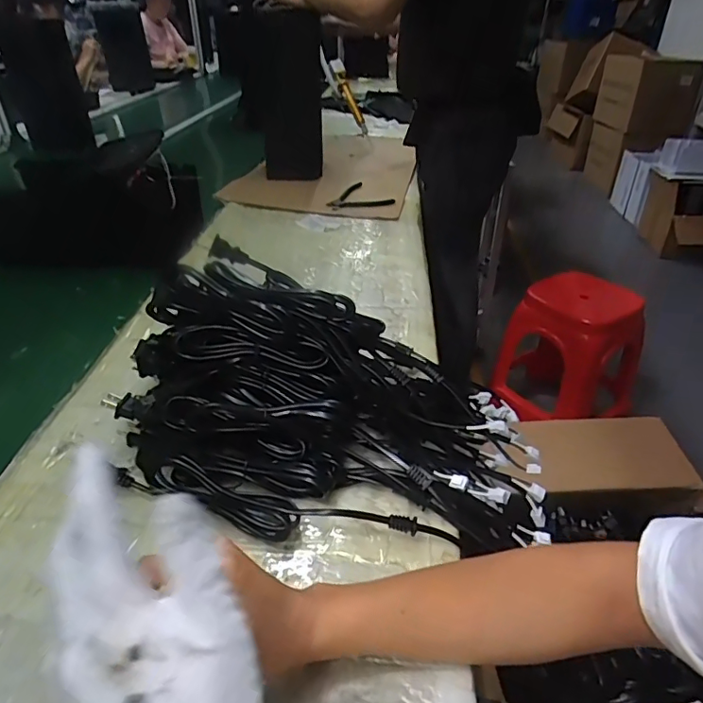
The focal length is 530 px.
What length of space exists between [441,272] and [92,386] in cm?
100.7

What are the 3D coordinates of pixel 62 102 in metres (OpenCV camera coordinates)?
(-0.912, -0.787, 1.671)

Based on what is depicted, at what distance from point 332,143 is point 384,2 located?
2.013 ft

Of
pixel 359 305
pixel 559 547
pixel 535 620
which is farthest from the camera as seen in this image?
pixel 359 305

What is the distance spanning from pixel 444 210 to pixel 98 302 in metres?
0.916

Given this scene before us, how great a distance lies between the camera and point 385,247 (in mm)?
971

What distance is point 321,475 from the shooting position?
1.552 ft

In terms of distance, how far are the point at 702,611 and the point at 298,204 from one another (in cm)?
99.9

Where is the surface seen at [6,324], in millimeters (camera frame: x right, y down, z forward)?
(-533, -42, 816)

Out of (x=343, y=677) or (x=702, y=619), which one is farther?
(x=343, y=677)

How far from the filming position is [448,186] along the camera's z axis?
136.9 centimetres

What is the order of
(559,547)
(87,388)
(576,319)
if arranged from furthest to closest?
(576,319) > (87,388) > (559,547)

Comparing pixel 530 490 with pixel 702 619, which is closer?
pixel 702 619

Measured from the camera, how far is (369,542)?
0.444 metres

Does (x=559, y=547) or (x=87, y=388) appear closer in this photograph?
(x=559, y=547)

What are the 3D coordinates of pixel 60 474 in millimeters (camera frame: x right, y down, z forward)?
(-273, 116, 497)

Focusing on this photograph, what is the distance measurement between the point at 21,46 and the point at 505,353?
5.536 feet

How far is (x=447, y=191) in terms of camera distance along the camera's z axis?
54.28 inches

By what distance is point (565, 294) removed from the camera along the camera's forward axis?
4.883 feet

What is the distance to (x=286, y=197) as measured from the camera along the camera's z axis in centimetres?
114.8

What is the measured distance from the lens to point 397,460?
19.43 inches

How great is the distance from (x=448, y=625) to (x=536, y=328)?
122.7cm

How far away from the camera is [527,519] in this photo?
506 millimetres
